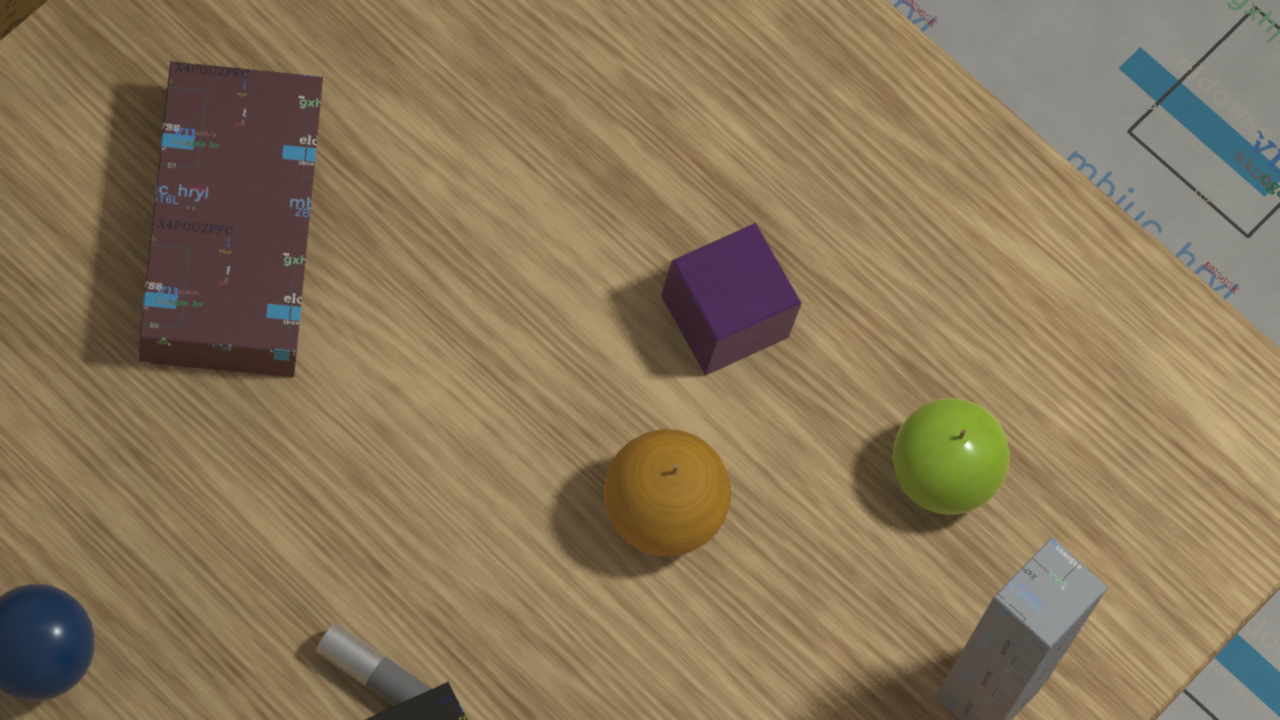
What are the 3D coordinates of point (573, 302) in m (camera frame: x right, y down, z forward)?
(-0.040, -0.035, 2.628)

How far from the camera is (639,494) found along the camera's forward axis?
8.265 feet

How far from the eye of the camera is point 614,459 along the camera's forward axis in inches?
100.27

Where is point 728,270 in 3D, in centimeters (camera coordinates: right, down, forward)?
(5.3, -5.3, 258.4)

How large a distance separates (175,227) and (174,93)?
3.44 inches

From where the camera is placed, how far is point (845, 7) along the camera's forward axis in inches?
107.20

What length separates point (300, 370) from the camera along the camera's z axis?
2592mm

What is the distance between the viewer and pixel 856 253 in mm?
2661

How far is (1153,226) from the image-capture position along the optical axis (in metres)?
3.687

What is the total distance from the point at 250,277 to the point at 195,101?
0.118 m

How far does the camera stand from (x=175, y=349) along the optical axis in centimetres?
255.9

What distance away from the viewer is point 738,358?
2.620 metres

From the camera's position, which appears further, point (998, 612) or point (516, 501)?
point (516, 501)

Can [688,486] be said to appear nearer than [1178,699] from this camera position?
Yes

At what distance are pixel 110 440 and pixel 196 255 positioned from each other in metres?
0.120

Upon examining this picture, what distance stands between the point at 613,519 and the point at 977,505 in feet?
0.713
